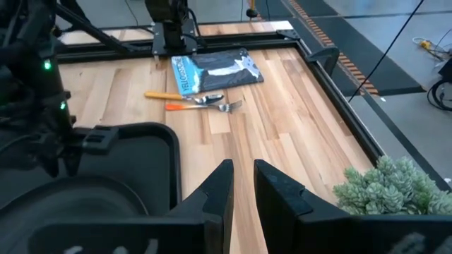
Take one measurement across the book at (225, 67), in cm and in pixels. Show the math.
Physical span ≈ 22.2 cm
Endpoints: (175, 76), (254, 63)
Span in pixels = √((254 - 175)² + (76 - 63)²) = 80 px
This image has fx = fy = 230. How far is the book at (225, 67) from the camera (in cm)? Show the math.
Depth = focal length · physical span / span in pixels = 230 · 22.2 / 80 = 63.8 cm
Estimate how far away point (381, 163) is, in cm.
30.3
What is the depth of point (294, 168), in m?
0.428
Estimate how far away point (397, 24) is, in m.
2.927
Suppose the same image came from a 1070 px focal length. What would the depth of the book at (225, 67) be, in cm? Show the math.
Depth = focal length · physical span / span in pixels = 1070 · 22.2 / 80 = 296.9 cm
